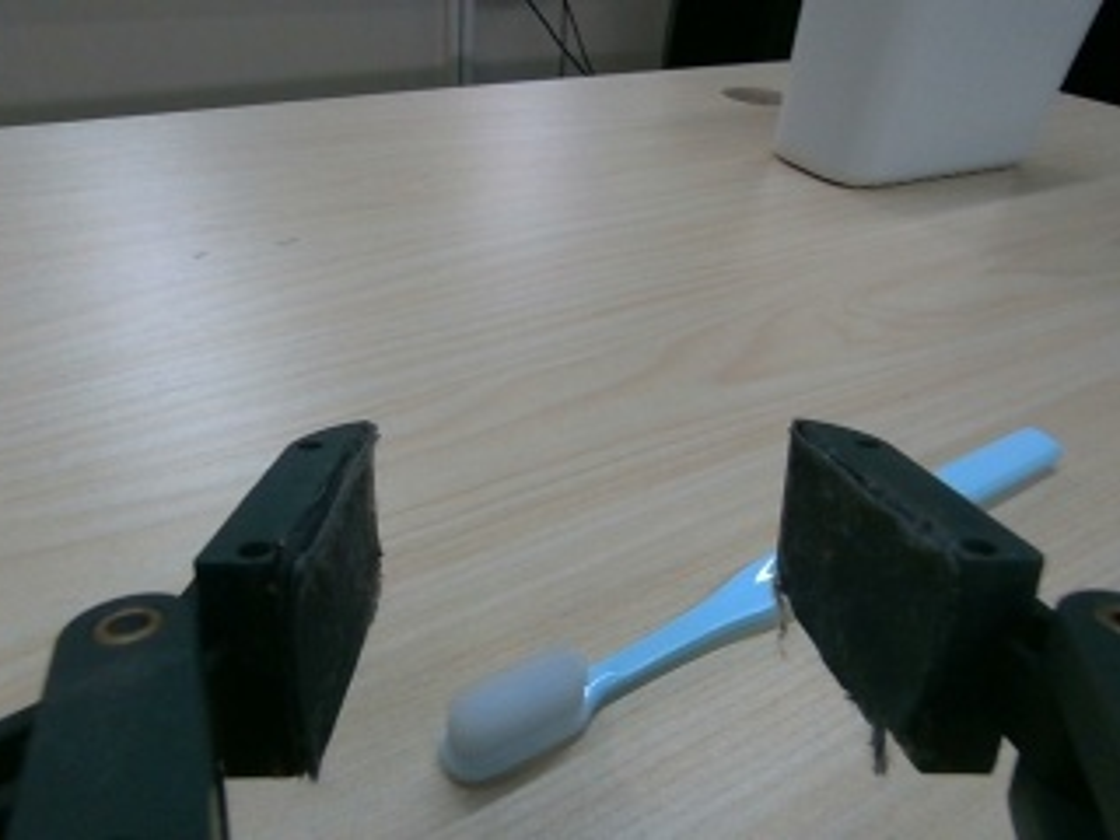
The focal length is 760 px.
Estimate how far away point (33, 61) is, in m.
1.252
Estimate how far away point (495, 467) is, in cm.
19.8
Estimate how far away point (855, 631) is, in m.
0.083
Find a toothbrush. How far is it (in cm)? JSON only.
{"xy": [523, 708], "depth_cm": 13.6}
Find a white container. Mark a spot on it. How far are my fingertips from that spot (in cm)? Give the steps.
Where the fingertips would meet: pixel (585, 470), depth ≈ 11.4 cm
White container: pixel (925, 78), depth ≈ 35.0 cm
Ahead = object depth - fingertip depth = 35.0 - 11.4 = 23.6 cm
Right of the fingertips ≈ 17.8 cm
Down from the fingertips ≈ -16.6 cm
Total distance = √(ahead² + right² + down²) = √(23.6² + 17.8² + (-16.6)²) = 33.9 cm
